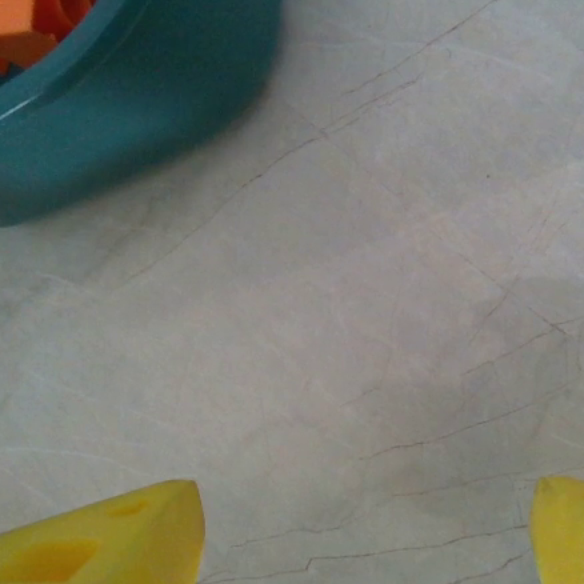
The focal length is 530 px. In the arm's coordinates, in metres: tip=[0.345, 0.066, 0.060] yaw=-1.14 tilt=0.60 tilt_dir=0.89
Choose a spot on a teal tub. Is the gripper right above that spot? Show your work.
Teal tub: pixel (163, 63)
Where the gripper would land: (417, 451)
Offset right in the image ≈ -0.045 m
Offset up in the image ≈ 0.090 m
Image right, in the arm's axes = (cos(yaw), sin(yaw)) = (cos(-1.14), sin(-1.14)) = (0.418, -0.909)
Image up, in the arm's axes = (-sin(yaw), cos(yaw)) = (0.909, 0.418)
Move = offset right * image right + offset up * image up = -0.045 * (0.418, -0.909) + 0.090 * (0.909, 0.418) = (0.063, 0.079) m
Goal = tip + move = (0.345, 0.066) + (0.063, 0.079) = (0.408, 0.145) m
Length of the move = sqrt(0.063^2 + 0.079^2) = 0.101 m
Lined up (within 0.02 m)? 0.101 >= 0.02, so no
